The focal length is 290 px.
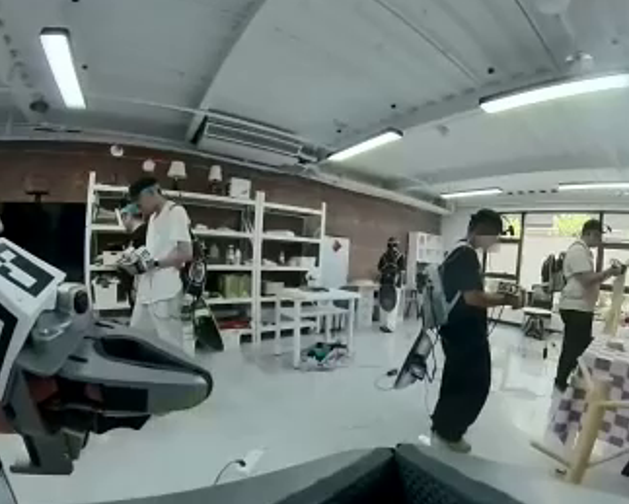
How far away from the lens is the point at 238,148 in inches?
154.15

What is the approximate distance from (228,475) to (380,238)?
460.4 centimetres

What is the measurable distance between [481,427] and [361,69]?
10.314ft

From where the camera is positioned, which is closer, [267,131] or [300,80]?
[300,80]

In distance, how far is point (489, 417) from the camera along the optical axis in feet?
5.758

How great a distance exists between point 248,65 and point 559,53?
256.7cm

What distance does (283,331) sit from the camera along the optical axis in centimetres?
427.8

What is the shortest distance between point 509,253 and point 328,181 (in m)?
3.560

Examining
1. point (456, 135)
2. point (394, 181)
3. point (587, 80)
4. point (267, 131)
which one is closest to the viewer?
point (587, 80)

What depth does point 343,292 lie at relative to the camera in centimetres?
337.2

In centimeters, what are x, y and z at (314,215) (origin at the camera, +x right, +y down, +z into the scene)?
(-0.7, -56.5, 462.1)

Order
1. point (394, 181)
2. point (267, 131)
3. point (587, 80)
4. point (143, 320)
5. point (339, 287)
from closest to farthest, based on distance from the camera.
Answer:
point (587, 80), point (143, 320), point (267, 131), point (339, 287), point (394, 181)

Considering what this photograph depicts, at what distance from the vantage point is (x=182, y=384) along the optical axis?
195 mm

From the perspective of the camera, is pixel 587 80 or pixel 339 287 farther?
pixel 339 287

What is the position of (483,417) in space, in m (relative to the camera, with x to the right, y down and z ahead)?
(1.248, 1.270, 1.765)

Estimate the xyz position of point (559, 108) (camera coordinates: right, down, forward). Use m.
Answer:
(2.230, -1.530, 2.121)

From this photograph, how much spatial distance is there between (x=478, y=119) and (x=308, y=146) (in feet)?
7.881

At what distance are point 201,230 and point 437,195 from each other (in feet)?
13.111

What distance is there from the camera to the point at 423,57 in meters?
2.138

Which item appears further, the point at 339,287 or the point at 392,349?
the point at 339,287

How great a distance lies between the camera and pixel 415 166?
460.1cm

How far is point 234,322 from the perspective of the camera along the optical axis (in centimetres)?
392.6

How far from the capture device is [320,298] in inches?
121.27
